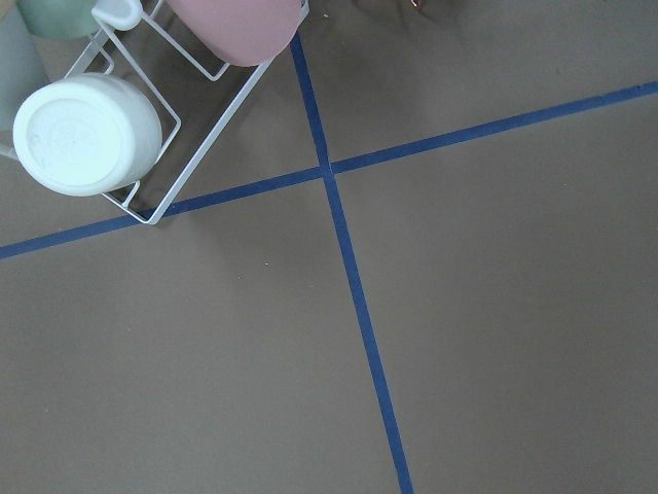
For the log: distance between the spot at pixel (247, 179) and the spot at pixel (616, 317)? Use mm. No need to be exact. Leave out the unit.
320
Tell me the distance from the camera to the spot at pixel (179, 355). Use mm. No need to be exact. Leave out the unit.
395
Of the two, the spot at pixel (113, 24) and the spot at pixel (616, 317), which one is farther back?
spot at pixel (616, 317)
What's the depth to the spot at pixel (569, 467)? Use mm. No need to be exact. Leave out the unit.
382
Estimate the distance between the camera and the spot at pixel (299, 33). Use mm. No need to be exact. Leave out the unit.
400
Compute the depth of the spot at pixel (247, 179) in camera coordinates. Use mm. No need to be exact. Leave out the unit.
397
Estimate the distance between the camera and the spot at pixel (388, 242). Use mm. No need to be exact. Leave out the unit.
392
